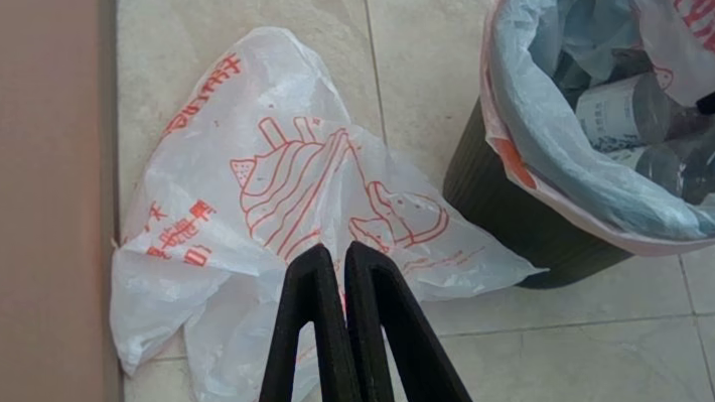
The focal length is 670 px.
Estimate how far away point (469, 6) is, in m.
0.828
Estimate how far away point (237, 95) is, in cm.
69.5
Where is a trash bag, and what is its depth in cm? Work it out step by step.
Pixel: (273, 181)
Endpoints: (188, 361), (390, 152)
Span in pixels = sqrt((390 - 188)**2 + (361 - 152)**2) = 291 px
Actual span ~ 28.0 cm
Depth = focal length * actual span / span in pixels = 670 * 28.0 / 291 = 64.5 cm
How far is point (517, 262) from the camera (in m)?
0.603
